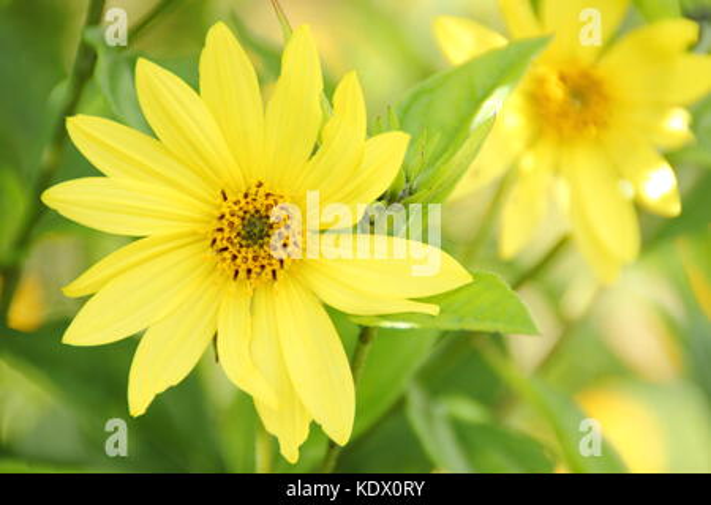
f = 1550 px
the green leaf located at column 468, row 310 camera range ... 28.1 centimetres
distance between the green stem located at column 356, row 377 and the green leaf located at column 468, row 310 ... 2.6 centimetres
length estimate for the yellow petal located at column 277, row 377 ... 3.3 centimetres
